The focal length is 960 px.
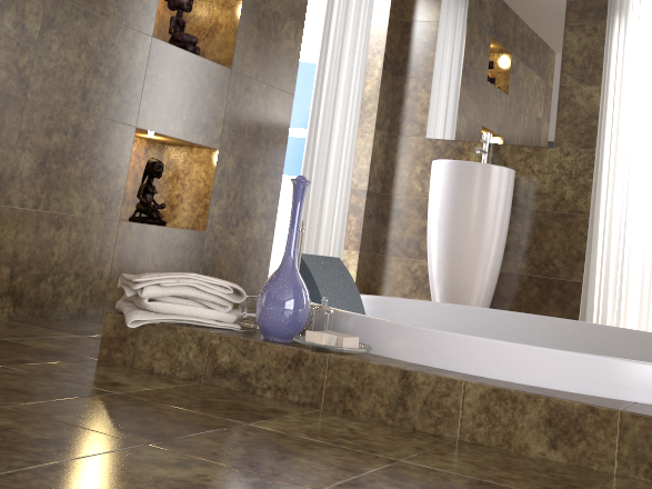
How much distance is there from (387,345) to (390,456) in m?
0.55

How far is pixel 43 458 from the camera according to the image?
1566 mm

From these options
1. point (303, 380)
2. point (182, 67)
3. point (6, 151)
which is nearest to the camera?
point (303, 380)

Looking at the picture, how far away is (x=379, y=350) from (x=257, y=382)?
1.01ft

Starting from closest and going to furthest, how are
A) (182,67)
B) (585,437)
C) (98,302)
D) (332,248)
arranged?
(585,437), (98,302), (182,67), (332,248)

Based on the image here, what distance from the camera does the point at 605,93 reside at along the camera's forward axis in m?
5.20

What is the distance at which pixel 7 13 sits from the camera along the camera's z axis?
3.02 m

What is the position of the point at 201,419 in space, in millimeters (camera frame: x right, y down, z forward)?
(-247, 338, 2035)

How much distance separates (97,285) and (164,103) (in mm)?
744

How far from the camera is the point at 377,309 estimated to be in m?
3.69

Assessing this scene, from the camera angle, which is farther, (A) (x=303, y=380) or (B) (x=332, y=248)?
(B) (x=332, y=248)

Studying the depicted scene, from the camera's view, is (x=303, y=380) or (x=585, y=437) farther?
(x=303, y=380)

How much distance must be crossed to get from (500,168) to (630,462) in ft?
10.6

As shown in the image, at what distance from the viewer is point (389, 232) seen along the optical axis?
227 inches

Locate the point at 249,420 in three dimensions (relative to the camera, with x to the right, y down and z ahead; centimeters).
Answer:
(-16, 35, 209)

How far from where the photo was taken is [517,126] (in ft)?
17.9

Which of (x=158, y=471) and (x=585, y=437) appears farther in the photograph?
(x=585, y=437)

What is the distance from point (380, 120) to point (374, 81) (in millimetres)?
234

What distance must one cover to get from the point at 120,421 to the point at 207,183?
7.84 ft

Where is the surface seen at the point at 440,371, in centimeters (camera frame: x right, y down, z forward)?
(26, 28, 230)

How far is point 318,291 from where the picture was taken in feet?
10.9

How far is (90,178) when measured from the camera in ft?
11.5

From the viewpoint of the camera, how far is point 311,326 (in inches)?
101
